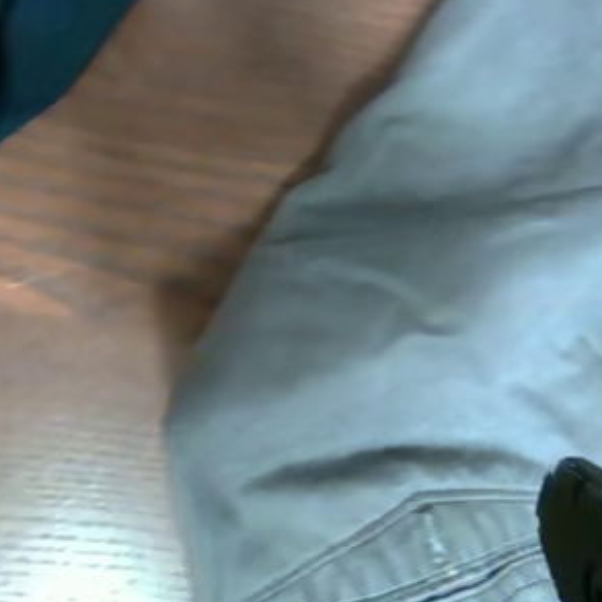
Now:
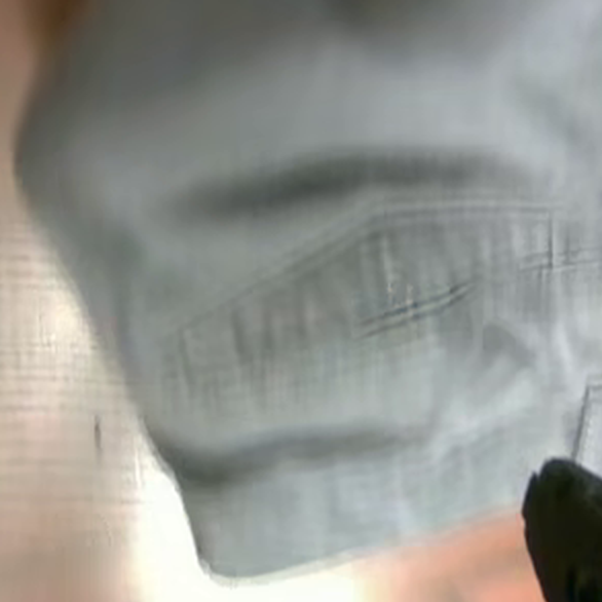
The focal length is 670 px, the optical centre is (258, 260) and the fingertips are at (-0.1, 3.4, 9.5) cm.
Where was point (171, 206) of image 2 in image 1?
[261, 483]
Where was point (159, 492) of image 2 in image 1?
out of view
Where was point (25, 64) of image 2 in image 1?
[160, 370]
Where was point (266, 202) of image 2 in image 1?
[334, 481]
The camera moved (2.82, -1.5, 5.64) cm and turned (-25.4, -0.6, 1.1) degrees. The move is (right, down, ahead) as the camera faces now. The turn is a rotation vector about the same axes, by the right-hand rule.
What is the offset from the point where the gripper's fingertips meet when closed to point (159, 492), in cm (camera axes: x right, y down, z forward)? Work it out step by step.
In image 1: out of view, so can't triangulate
Depth by eye: about 23.7 cm
Right of the camera = (x - centre x) * depth / focal length = (159 - 258) * 23.7 / 670 = -3.5 cm
Down from the camera = (y - centre y) * depth / focal length = (492 - 260) * 23.7 / 670 = 8.2 cm
Offset = (right, down, depth) - fingertips = (-3.5, 8.2, 23.7) - (-0.1, 3.4, 9.5) = (-3.4, 4.8, 14.2) cm
Would the fingertips close on that exact spot? no
